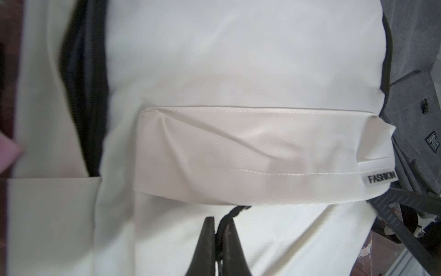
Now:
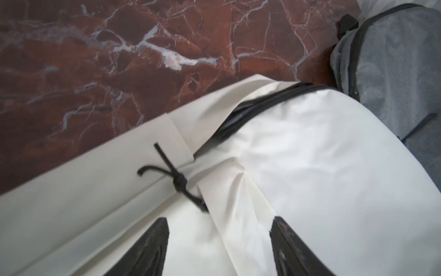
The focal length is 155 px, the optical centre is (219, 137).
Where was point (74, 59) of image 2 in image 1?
out of view
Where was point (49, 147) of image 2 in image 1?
out of view
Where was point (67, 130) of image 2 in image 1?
out of view
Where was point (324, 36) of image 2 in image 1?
out of view
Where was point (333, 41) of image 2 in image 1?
out of view
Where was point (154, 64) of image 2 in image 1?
out of view
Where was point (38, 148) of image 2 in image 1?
out of view
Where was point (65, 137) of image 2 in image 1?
out of view
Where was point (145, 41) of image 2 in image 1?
out of view
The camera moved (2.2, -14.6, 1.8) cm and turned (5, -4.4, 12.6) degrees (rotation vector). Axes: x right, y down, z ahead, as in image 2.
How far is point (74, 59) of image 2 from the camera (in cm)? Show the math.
Match in image 1: out of view, so can't triangulate
Depth by eye ≈ 14.3 cm
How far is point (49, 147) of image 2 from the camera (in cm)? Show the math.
Match in image 1: out of view, so can't triangulate
Depth by eye ≈ 12.8 cm
